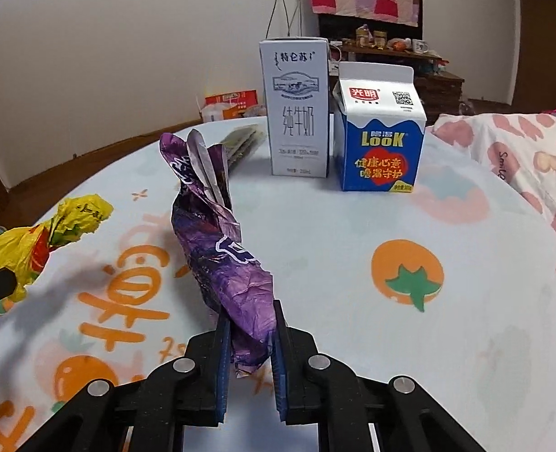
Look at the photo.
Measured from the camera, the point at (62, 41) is 112 cm away.
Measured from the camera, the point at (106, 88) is 148 cm away.
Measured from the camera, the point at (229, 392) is 12 cm away.
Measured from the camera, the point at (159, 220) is 23 cm away.
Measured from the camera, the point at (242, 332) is 10 cm away.
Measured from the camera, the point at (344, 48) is 143 cm away.
